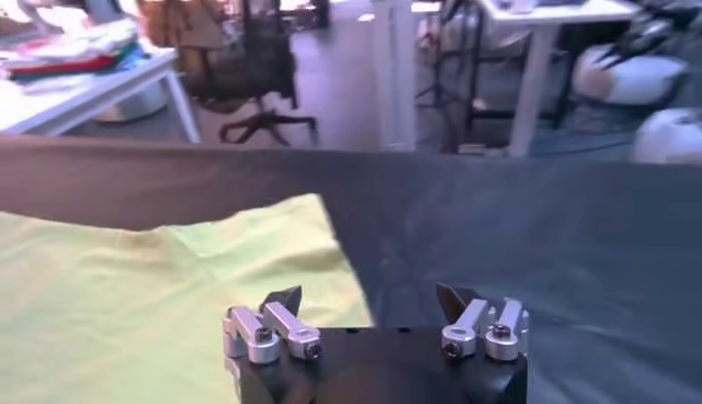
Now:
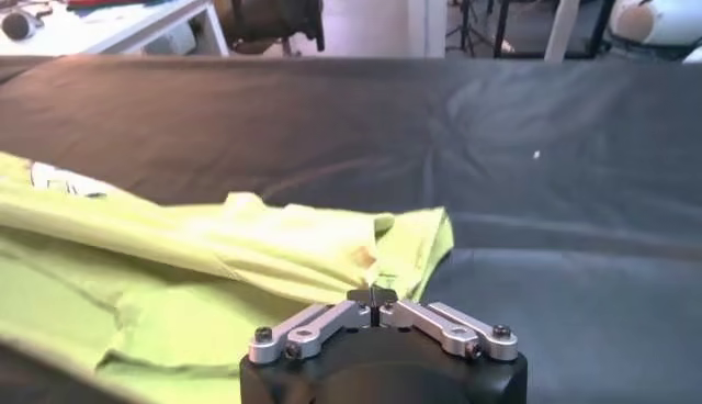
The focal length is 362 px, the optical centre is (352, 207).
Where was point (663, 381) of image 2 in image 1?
out of view
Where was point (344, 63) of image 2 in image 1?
[294, 155]
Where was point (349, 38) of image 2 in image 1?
[325, 95]
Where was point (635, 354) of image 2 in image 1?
out of view
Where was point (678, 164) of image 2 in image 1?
out of view
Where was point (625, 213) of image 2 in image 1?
out of view
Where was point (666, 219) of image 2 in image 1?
out of view
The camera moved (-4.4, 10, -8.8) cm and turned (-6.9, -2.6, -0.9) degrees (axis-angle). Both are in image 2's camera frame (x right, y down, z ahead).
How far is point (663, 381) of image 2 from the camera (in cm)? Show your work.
In image 1: out of view, so can't triangulate
Estimated depth ~ 22.1 cm
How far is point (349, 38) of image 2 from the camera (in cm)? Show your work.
In image 1: (325, 95)
Lens distortion: small
Without the rotation = (325, 95) rotated by (6.9, 2.6, 0.9) degrees = (343, 45)
Disparity in y = 45 - 38 = 7 px, too small to triangulate
Estimated depth ~ 285.1 cm
